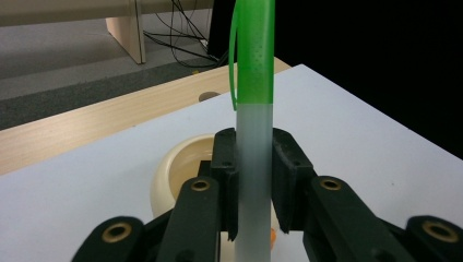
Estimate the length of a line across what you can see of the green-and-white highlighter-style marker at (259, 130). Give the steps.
True span ≈ 1.4 cm
Edges: (236, 130), (272, 131)
Span in pixels = sqrt((272 - 236)^2 + (131 - 130)^2) = 36 px
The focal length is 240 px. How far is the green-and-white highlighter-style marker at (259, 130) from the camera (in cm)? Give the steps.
Depth = focal length * true span / span in pixels = 240 * 1.4 / 36 = 9.3 cm
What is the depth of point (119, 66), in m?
1.60
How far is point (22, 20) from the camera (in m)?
1.18
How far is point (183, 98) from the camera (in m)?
0.42
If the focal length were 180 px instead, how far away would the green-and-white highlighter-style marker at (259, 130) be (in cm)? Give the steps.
Depth = focal length * true span / span in pixels = 180 * 1.4 / 36 = 7.0 cm
